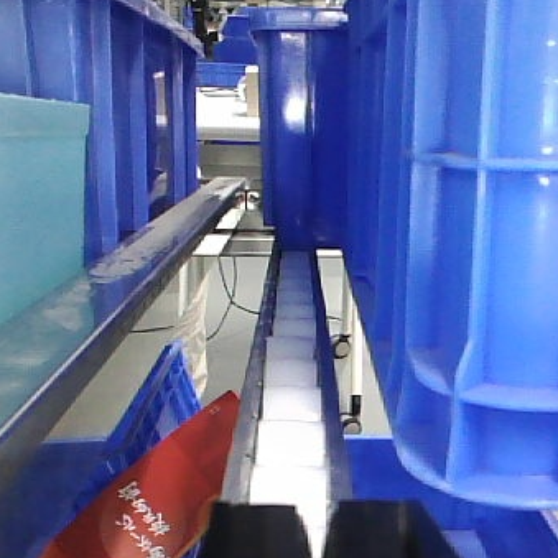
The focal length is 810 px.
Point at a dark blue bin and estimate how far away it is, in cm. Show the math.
Position in the image: (300, 41)
Endpoints: (298, 8), (302, 248)
Span in the image = √((302 − 298)² + (248 − 8)²) = 240 px
Real span ≈ 16.9 cm
Depth = focal length × real span / span in the image = 810 × 16.9 / 240 = 57.0 cm
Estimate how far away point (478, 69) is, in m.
0.204
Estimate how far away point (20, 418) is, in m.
0.247
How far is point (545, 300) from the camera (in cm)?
21.7
